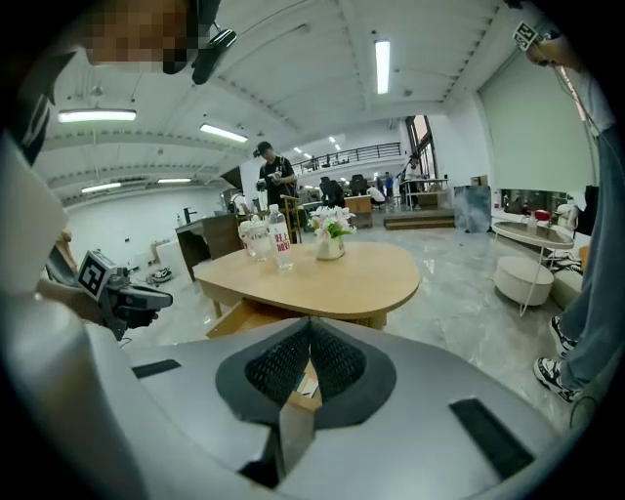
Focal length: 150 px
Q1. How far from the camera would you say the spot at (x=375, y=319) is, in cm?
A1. ~31.2 centimetres

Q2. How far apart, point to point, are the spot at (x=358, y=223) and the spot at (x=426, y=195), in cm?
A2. ~214.0 centimetres

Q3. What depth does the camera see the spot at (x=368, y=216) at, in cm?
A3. ~326.7 centimetres

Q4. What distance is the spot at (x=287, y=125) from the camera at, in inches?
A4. ~113.8 inches

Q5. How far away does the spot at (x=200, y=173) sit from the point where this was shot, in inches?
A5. ~163.9 inches

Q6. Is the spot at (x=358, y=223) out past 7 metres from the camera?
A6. No

